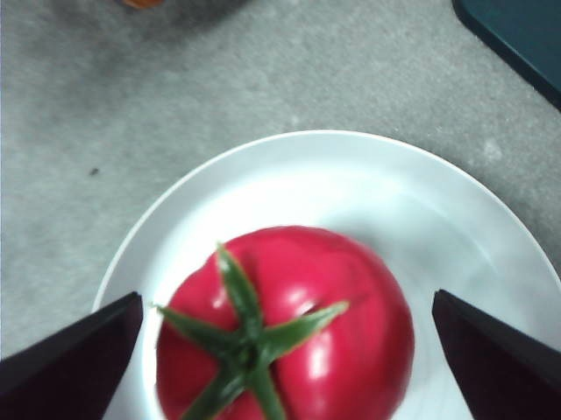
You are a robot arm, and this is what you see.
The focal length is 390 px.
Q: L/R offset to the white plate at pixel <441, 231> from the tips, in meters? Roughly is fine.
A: Right 0.06 meters.
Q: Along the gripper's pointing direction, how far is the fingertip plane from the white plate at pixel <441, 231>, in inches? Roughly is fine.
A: Roughly 2 inches.
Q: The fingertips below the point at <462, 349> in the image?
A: No.
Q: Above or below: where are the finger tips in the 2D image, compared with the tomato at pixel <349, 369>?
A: Above.
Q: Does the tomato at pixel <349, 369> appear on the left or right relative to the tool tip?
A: Right.
